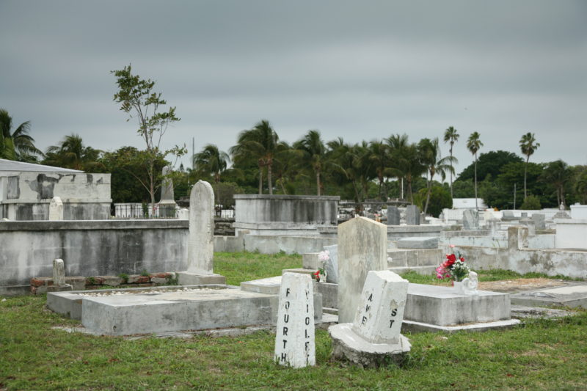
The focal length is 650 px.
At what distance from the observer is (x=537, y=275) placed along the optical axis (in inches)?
626

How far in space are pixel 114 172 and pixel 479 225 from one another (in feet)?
101

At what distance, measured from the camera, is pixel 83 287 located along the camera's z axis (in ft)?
42.9

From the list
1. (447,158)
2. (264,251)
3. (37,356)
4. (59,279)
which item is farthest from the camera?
(447,158)

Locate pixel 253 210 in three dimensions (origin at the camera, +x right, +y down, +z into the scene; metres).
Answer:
(-1.64, 0.60, 26.72)

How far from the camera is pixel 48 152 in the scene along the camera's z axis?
174 feet

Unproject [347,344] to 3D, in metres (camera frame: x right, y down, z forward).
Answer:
(0.56, 1.55, 6.75)

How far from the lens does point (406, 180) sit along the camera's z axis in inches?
2479

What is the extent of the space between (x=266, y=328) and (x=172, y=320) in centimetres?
136

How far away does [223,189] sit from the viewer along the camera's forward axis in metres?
57.6

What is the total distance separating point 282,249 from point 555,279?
949cm

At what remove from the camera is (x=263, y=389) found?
19.3 ft

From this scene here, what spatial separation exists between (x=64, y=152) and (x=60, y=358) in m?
45.8

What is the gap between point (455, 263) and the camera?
9.95 meters

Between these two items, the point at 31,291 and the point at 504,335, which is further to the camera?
the point at 31,291

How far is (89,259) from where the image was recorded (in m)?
13.7

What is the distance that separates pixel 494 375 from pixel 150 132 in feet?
61.9

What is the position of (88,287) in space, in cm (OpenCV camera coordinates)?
(-417, 187, 1323)

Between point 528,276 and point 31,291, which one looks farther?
point 528,276

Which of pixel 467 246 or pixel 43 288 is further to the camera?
pixel 467 246

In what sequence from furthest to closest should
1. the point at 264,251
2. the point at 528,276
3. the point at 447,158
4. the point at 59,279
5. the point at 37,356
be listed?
the point at 447,158, the point at 264,251, the point at 528,276, the point at 59,279, the point at 37,356

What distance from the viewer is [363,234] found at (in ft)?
30.0

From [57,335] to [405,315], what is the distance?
4.91 metres
